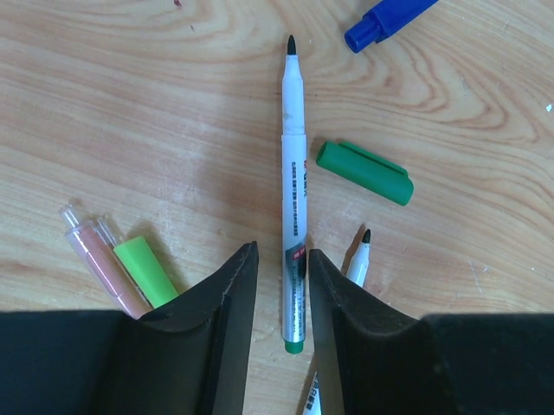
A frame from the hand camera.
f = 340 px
[request] Is the spot at 499,209 out past 10cm from the camera? Write 1 for yes and 0 for no.
[reply] 1
[request] Is the spot at 248,132 in excess of 10cm from the lens? Write 1 for yes and 0 for no.
[reply] 1
[request] Estimate how far from the lens the spot at 279,49 is. [cm] Roughly is fine. Reply in plain English.
[reply] Around 13cm.
